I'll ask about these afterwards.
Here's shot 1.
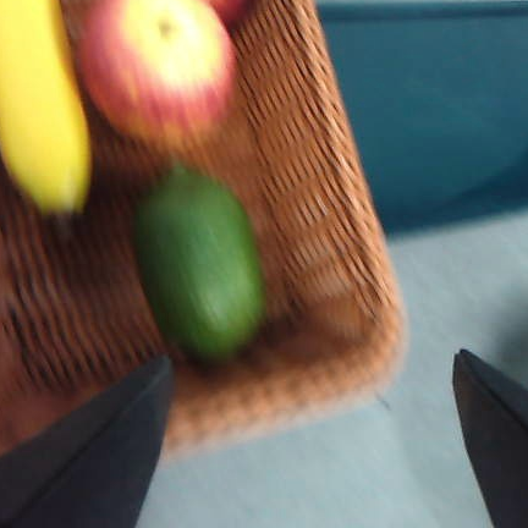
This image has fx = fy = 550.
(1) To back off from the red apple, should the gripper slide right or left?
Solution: right
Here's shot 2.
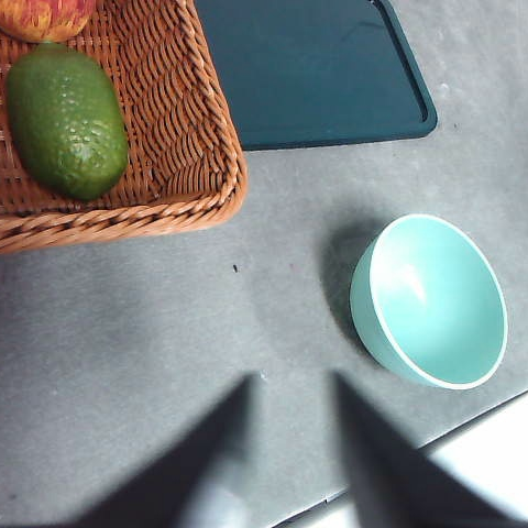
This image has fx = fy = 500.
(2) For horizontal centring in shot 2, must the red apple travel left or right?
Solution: right
